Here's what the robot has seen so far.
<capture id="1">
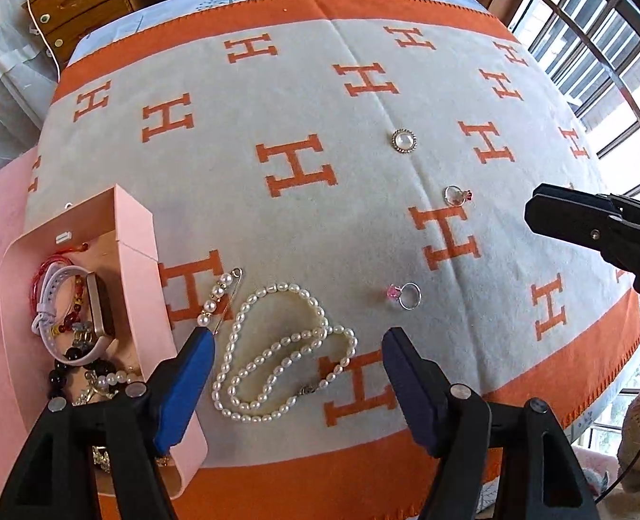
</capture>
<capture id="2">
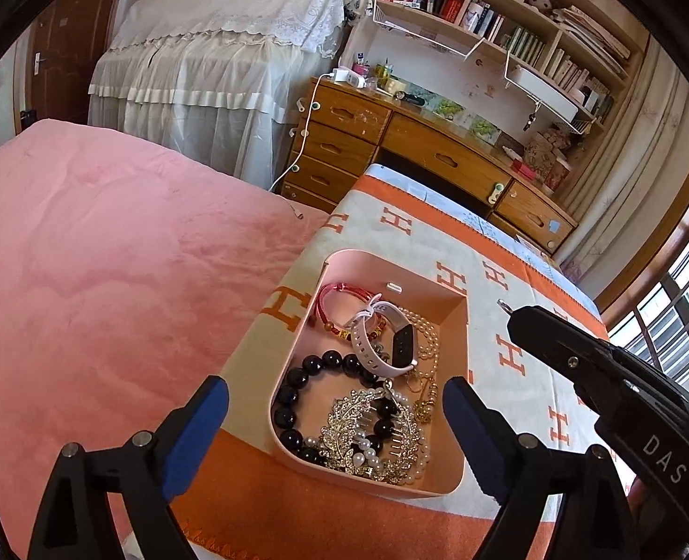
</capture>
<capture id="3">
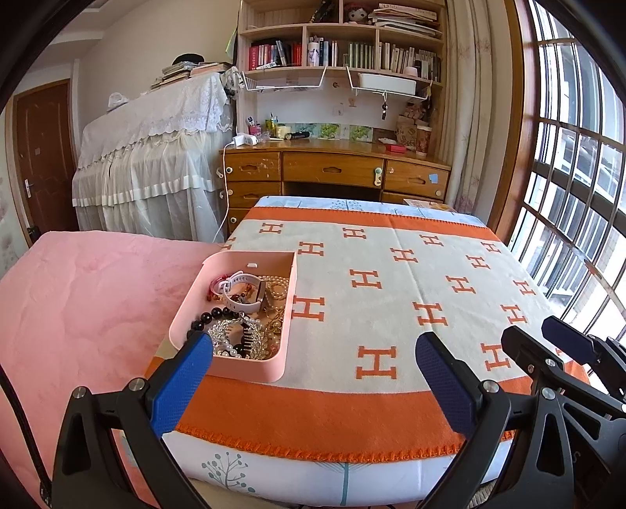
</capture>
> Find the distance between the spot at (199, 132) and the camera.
1073 mm
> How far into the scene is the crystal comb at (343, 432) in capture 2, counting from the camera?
158 mm
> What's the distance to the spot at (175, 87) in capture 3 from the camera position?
993 mm
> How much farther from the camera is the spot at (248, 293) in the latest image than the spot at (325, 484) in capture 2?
182 mm
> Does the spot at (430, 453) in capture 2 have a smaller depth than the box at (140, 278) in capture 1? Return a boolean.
False
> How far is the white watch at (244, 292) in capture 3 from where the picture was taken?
326 mm
